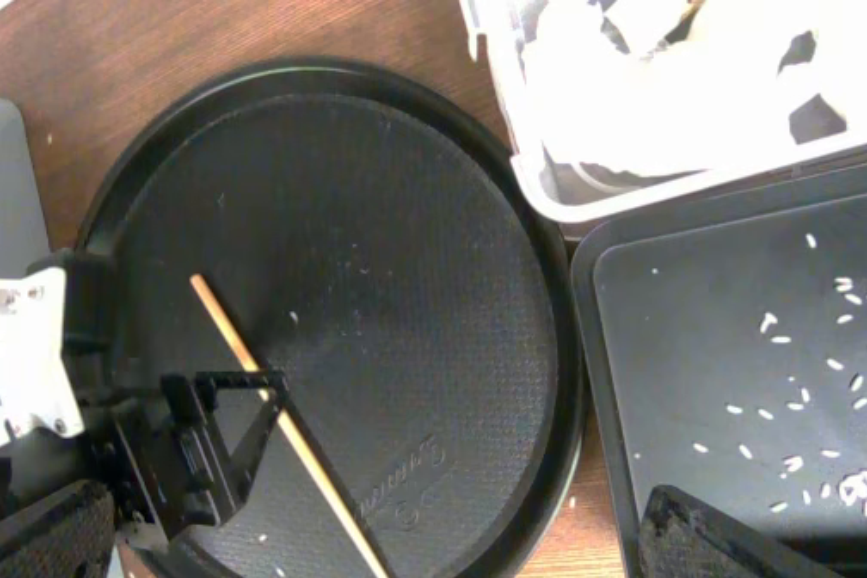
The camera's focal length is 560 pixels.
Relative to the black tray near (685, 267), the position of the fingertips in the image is lower.
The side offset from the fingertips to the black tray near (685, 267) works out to 15 cm right.
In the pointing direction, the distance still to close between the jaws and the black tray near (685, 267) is 18 cm.
